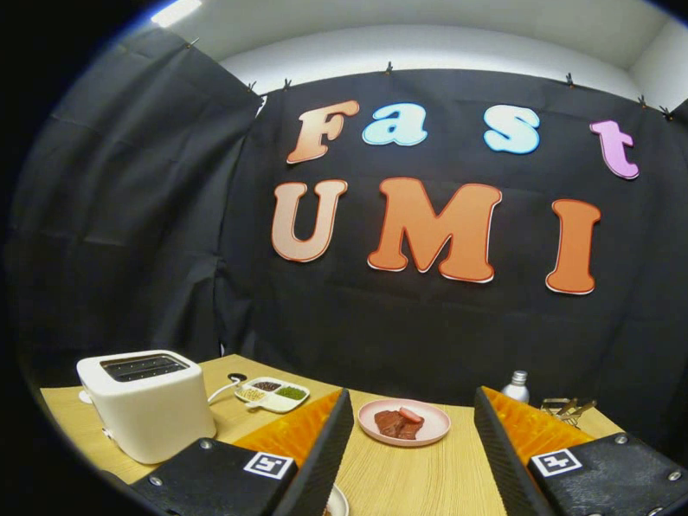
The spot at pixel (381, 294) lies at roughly 0.824 metres from the camera.
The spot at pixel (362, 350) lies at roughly 0.830 metres from the camera.
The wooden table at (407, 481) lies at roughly 0.287 metres from the camera.
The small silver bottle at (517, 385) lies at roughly 0.366 metres from the camera.
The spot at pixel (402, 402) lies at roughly 0.564 metres from the camera.
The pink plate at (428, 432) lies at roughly 0.437 metres from the camera.
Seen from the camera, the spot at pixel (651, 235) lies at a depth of 0.457 metres.
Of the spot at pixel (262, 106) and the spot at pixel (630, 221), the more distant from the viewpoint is the spot at pixel (262, 106).
